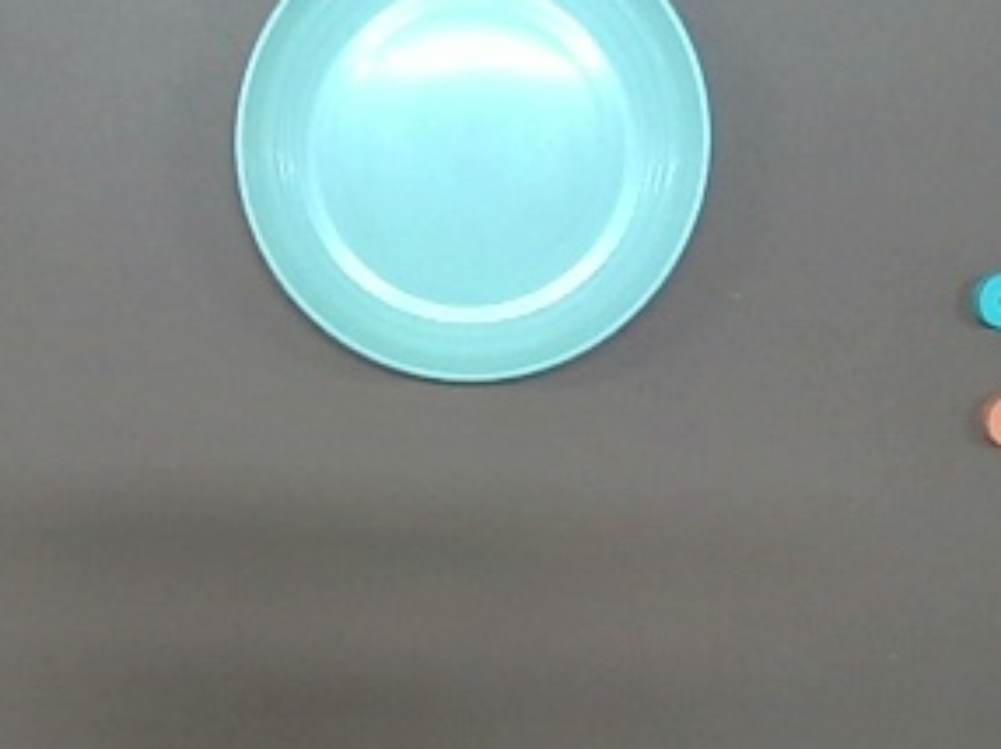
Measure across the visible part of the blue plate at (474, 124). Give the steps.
Physical span: about 19.5 cm
Opposite edges: (239, 140), (708, 140)
Span in pixels = 708 - 239 = 469 px
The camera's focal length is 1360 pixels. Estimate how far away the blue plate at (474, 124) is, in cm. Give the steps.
Depth = focal length * physical span / span in pixels = 1360 * 19.5 / 469 = 56.5 cm
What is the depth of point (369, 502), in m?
0.616
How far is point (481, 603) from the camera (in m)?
0.624
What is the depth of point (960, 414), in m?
0.608
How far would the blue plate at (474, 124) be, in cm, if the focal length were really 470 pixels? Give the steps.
Depth = focal length * physical span / span in pixels = 470 * 19.5 / 469 = 19.5 cm
